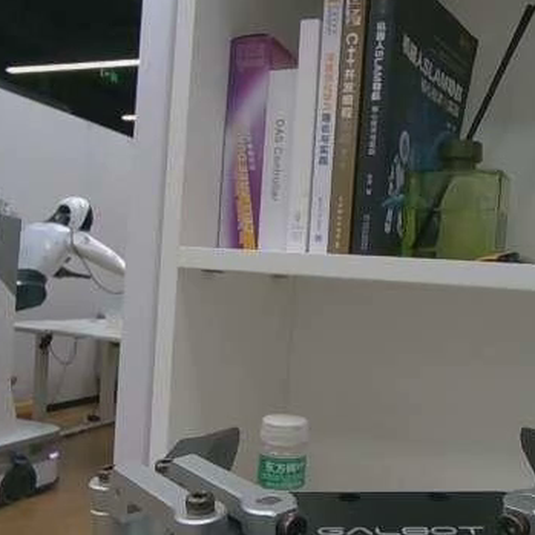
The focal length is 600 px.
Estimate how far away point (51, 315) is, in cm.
417.6
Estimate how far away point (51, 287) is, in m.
4.161
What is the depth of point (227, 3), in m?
0.560
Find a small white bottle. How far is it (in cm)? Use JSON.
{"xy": [281, 469], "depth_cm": 50.5}
